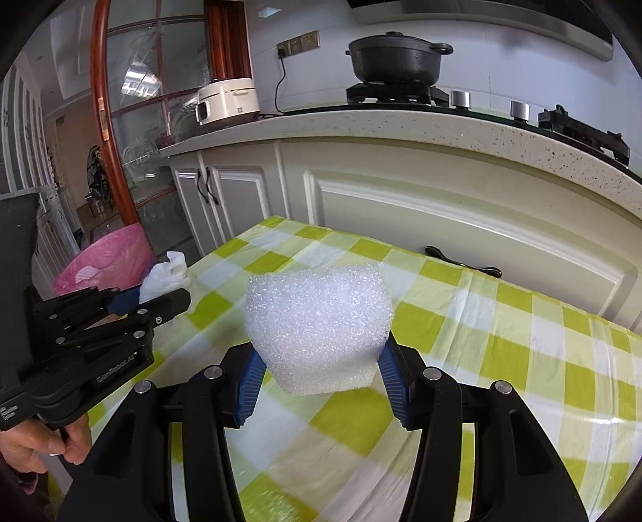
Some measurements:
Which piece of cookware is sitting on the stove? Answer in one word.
Pot
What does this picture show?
A wrist-camera view of a kitchen where black gripper jaws hold a piece of white foam over a table with a green and white checkered cover, with a second gripper at the left.
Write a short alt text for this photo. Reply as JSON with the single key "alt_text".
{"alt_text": "A black gripper holding a piece of white foam above a checkered tablecloth in a kitchen"}
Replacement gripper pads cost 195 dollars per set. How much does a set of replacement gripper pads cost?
195 dollars
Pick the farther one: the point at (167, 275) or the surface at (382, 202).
surface at (382, 202)
